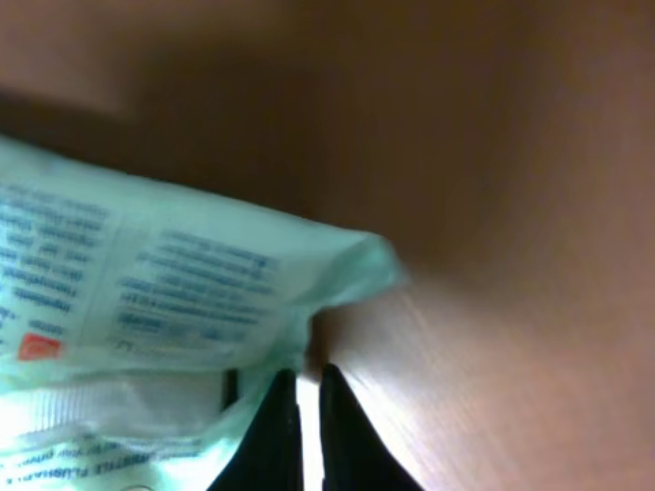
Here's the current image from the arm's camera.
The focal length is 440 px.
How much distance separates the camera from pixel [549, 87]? 9.4 cm
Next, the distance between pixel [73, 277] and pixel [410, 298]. 7.4 cm
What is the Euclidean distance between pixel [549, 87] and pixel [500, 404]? 7.3 cm
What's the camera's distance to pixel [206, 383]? 10.2 cm
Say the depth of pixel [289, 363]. 10.3 cm
